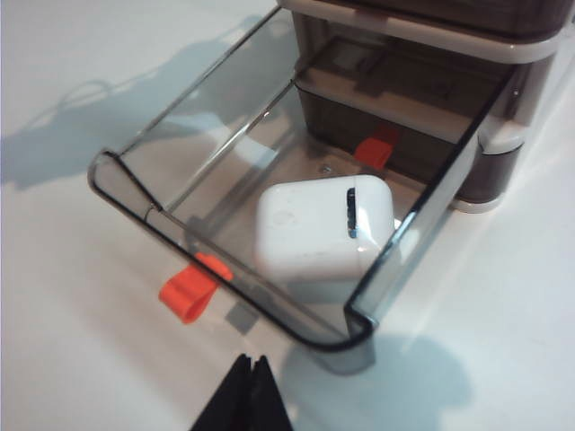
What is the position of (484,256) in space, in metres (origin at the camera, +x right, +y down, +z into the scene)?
(0.100, 0.022, 0.213)

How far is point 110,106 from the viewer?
0.35 m

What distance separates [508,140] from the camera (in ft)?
0.61

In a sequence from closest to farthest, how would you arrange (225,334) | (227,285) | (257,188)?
(227,285), (225,334), (257,188)

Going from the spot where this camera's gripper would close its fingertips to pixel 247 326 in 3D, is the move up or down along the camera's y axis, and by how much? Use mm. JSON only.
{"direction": "down", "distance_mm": 22}

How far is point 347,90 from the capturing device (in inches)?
8.76

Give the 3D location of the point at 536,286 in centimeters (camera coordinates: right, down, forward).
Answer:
(11.9, 3.5, 20.0)

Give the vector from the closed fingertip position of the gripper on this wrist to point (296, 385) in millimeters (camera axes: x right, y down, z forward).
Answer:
(11, 44, 99)

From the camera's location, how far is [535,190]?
230mm

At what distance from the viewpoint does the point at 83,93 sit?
1.211 ft

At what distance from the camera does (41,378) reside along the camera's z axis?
0.22 meters

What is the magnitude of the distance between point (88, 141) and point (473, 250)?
11.53 inches

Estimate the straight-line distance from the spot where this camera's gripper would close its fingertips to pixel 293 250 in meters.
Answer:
0.07

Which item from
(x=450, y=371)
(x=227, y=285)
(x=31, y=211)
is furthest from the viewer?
(x=31, y=211)

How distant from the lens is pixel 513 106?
17.7 centimetres

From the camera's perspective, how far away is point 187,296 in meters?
0.15

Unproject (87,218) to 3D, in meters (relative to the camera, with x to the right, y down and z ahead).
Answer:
(-0.141, 0.003, 0.282)

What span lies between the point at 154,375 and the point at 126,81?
268 mm

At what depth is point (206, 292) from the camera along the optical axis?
146mm

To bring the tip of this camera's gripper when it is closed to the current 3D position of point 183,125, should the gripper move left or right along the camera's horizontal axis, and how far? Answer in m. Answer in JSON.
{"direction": "left", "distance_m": 0.041}

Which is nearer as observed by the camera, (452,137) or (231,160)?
(452,137)

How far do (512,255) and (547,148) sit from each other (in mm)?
79

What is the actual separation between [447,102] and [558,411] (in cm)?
14.4

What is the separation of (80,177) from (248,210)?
141mm

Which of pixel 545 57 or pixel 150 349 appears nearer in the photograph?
pixel 545 57

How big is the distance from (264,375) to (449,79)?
0.578 feet

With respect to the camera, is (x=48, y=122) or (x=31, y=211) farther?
(x=48, y=122)
